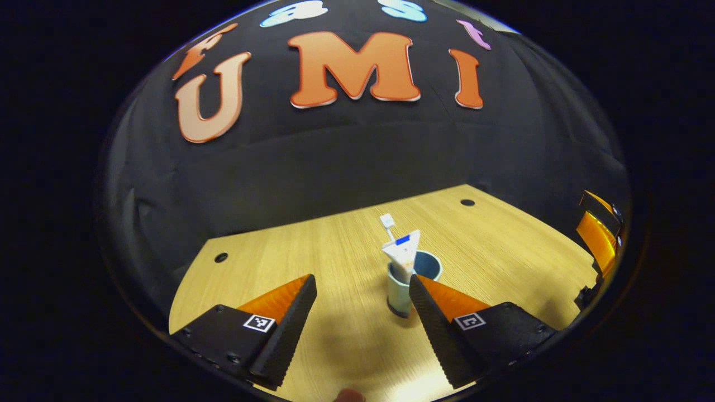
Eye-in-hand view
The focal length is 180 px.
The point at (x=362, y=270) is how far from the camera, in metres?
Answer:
about 0.367 m
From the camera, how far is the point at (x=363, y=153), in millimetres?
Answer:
about 440 mm
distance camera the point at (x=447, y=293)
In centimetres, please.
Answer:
about 9.4 cm
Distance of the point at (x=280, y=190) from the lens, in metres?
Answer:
about 0.445 m
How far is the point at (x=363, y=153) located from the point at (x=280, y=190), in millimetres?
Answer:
about 245 mm
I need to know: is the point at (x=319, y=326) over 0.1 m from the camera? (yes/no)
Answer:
yes
